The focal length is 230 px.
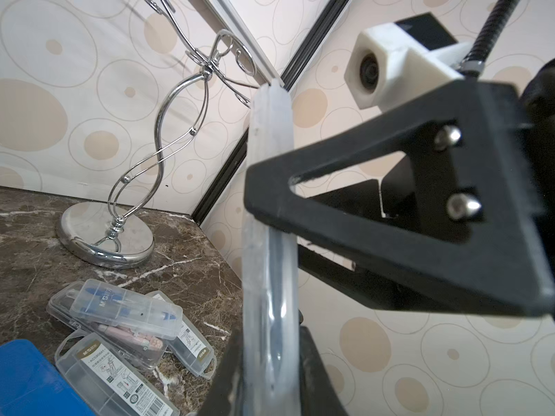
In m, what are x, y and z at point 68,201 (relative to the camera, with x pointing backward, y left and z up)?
(-0.396, 0.371, 0.010)

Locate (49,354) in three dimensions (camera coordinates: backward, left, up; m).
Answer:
(-0.224, 0.231, -0.138)

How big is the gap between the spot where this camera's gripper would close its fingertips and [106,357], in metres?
0.249

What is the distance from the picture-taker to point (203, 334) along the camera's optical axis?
37.1 cm

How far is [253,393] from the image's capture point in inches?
2.74

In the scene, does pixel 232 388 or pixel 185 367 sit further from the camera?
pixel 185 367

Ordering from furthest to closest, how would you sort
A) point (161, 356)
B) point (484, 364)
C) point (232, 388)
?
1. point (484, 364)
2. point (161, 356)
3. point (232, 388)

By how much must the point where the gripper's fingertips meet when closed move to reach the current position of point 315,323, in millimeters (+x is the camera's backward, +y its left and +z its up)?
(-467, -93, -209)

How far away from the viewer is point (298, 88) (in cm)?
65.7

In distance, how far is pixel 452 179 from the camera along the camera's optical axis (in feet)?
0.230

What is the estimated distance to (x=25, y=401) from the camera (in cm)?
17.8

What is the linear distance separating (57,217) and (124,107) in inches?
8.43

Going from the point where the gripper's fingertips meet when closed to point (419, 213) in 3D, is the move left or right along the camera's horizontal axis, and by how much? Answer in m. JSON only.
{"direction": "right", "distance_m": 0.052}

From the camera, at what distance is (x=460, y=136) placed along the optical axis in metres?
0.071

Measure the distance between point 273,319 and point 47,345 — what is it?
29.9 cm

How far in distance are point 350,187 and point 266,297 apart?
8.8 centimetres

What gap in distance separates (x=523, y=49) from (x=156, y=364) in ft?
2.504

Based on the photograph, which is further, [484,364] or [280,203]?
[484,364]

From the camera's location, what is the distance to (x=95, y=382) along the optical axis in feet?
0.714

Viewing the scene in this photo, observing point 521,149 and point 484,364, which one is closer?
point 521,149

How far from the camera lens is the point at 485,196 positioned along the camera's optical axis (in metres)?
0.064

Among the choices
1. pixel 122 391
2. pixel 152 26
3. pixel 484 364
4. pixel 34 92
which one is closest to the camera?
pixel 122 391

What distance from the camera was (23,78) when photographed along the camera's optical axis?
0.314m

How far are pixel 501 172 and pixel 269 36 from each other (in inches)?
24.39

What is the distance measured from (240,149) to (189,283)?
38.8cm

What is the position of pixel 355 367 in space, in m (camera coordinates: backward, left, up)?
(-0.516, -0.169, -0.325)

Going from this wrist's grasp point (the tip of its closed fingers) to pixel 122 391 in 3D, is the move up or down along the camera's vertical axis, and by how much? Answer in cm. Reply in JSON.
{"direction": "down", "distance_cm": 12.1}
